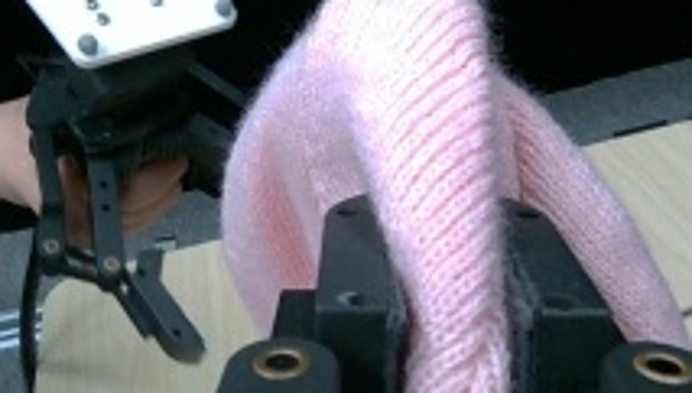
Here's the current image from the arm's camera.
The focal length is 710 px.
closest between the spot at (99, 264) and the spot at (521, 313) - the spot at (521, 313)
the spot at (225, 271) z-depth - 0.570 m
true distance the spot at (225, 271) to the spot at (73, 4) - 0.342 m
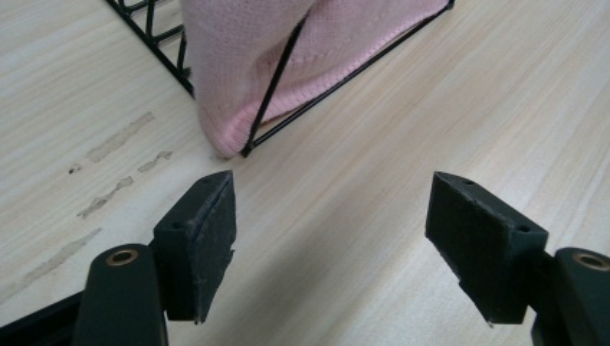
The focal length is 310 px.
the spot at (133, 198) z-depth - 0.156 m
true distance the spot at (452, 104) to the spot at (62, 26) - 0.250 m
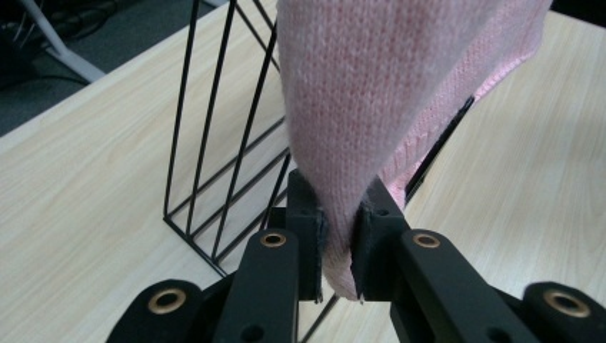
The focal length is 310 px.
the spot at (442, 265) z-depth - 0.062 m
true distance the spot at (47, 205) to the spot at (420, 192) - 0.352 m
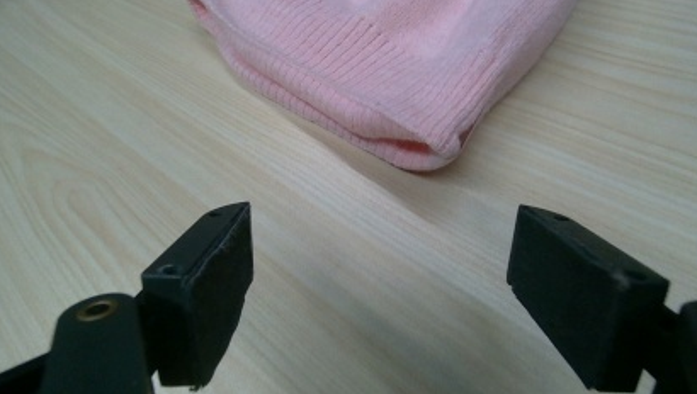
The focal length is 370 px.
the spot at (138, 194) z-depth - 0.173 m
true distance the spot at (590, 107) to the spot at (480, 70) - 0.054 m
